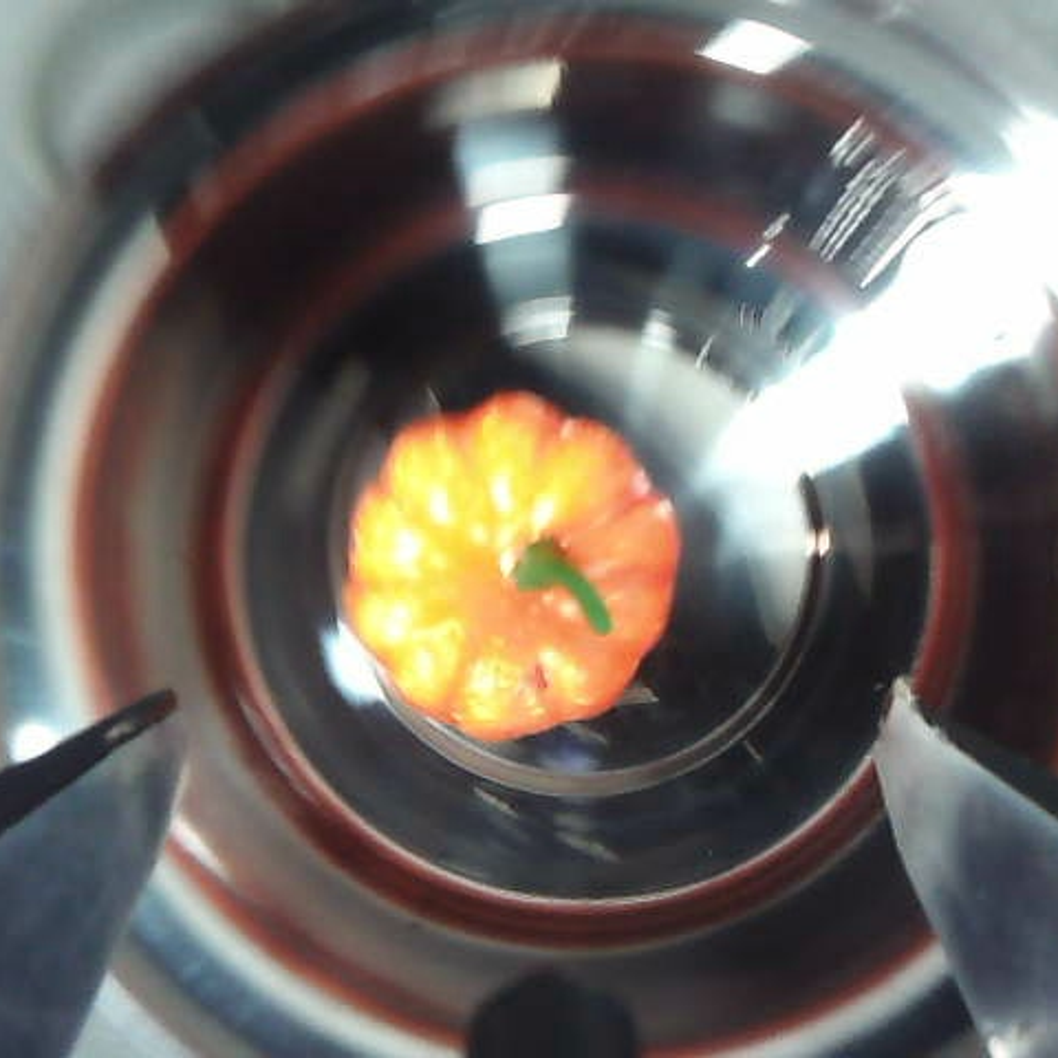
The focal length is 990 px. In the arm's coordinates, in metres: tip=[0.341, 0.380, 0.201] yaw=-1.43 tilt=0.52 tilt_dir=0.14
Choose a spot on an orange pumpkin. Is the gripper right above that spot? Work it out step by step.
Orange pumpkin: pixel (508, 565)
Going straight down, the gripper lands at: (532, 702)
Gap right in the image ≈ -0.006 m
Gap up in the image ≈ 0.028 m
Image right, in the arm's axes = (cos(yaw), sin(yaw)) = (cos(-1.43), sin(-1.43)) = (0.140, -0.990)
Image up, in the arm's axes = (-sin(yaw), cos(yaw)) = (0.990, 0.140)
Move = gap right * image right + gap up * image up = -0.006 * (0.140, -0.990) + 0.028 * (0.990, 0.140) = (0.027, 0.010) m
New position = tip + move = (0.341, 0.380) + (0.027, 0.010) = (0.368, 0.390) m
Distance to move = sqrt(0.027^2 + 0.010^2) = 0.029 m
Lined up (within 0.02 m)? 0.029 >= 0.02, so no
